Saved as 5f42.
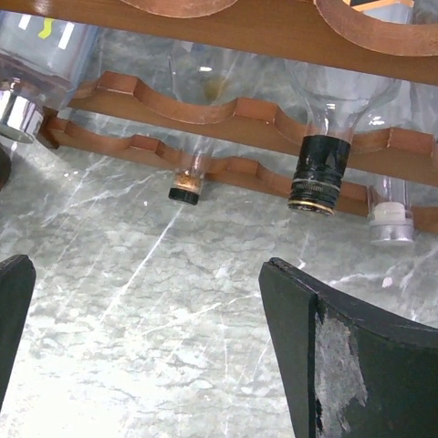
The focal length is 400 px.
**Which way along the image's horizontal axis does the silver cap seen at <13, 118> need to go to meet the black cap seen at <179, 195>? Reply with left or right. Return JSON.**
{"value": "right"}

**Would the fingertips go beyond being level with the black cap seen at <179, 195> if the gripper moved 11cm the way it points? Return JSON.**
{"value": false}

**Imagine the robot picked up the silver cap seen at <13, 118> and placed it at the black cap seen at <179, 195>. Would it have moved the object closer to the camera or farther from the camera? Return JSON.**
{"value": "farther"}

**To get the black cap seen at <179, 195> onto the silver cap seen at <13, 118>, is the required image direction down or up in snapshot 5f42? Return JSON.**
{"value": "up"}

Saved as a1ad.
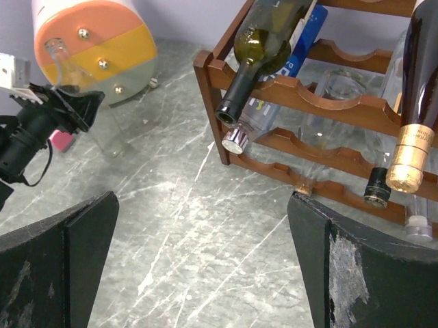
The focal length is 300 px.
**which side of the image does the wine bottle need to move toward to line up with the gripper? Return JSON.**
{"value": "left"}

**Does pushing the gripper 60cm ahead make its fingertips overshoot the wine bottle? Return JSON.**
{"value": true}

